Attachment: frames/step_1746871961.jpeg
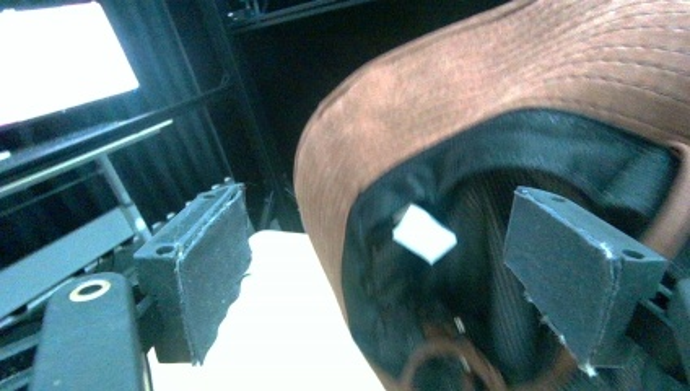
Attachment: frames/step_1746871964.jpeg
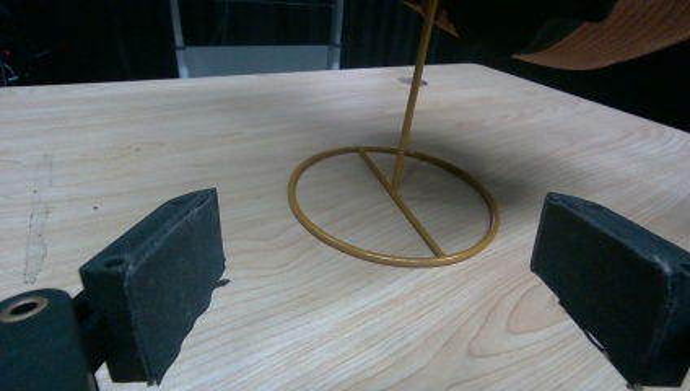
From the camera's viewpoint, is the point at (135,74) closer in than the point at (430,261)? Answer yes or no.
no
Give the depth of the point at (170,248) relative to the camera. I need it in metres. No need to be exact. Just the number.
0.07
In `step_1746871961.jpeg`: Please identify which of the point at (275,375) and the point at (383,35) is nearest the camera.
point at (275,375)
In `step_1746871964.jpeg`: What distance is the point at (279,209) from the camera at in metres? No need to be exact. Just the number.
0.25
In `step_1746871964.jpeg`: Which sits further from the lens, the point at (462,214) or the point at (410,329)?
point at (462,214)
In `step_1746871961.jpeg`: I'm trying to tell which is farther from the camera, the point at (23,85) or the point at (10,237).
point at (10,237)
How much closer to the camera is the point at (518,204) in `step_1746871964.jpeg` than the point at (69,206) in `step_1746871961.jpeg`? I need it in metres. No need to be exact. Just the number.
1.46
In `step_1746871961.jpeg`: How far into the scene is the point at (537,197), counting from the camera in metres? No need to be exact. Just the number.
0.09
